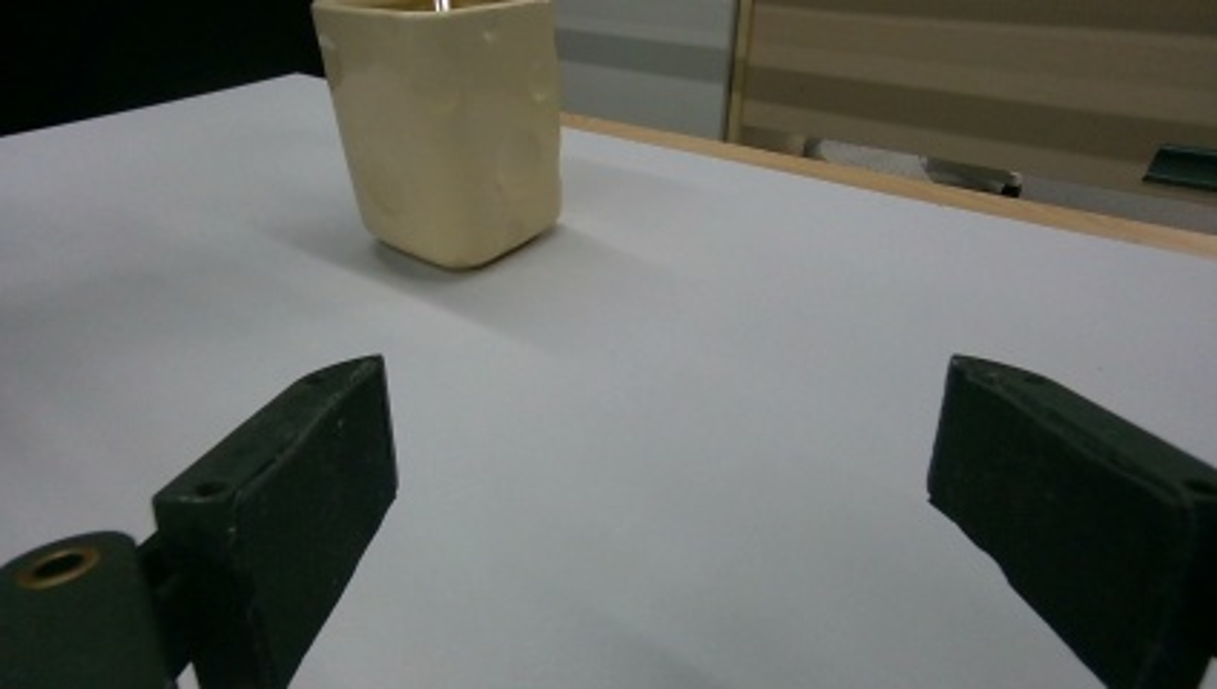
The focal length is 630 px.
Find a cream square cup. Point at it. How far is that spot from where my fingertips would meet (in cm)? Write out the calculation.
Where the fingertips would meet: pixel (656, 380), depth ≈ 11.2 cm
Cream square cup: pixel (440, 76), depth ≈ 23.6 cm
Ahead = object depth - fingertip depth = 23.6 - 11.2 = 12.4 cm
Right of the fingertips ≈ -7.2 cm
Down from the fingertips ≈ -10.8 cm
Distance = sqrt(ahead^2 + right^2 + down^2) = sqrt(12.4^2 + (-7.2)^2 + (-10.8)^2) = 18.0 cm
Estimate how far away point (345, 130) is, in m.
0.28
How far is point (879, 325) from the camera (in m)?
0.26
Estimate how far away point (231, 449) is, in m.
0.07
